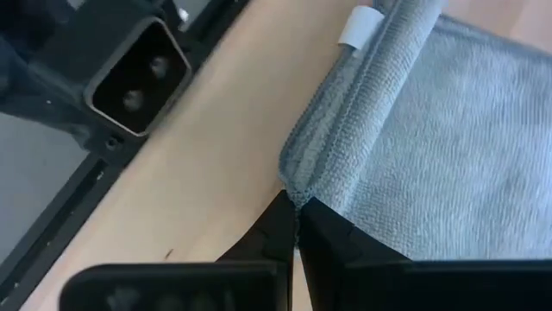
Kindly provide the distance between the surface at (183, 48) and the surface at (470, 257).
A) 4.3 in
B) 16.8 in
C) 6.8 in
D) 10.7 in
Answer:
C
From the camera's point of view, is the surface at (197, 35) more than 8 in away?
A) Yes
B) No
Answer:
B
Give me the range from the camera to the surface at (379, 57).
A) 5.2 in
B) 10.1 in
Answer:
A
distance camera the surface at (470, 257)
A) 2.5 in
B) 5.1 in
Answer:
B
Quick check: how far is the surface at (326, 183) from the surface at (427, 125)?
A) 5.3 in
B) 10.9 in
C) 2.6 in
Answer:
C
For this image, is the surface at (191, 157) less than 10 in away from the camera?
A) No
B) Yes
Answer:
B
